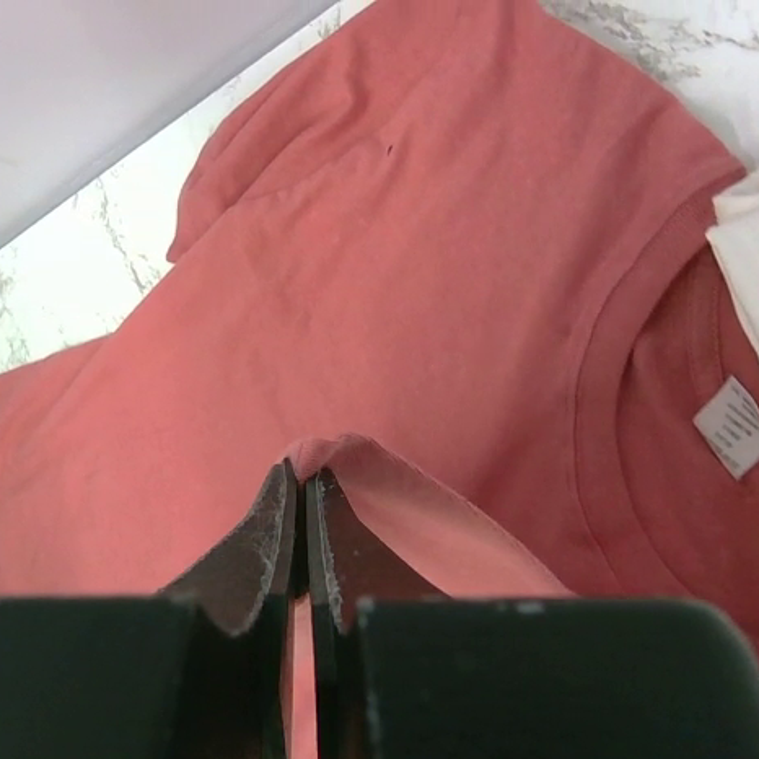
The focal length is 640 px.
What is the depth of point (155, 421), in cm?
44.0
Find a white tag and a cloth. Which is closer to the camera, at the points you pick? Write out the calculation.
White tag: pixel (732, 424), depth ≈ 24.1 cm
Cloth: pixel (442, 256), depth ≈ 31.3 cm
Comparison: 24.1 < 31.3
Closer: white tag
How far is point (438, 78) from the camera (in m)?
0.311
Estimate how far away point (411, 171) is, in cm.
32.1
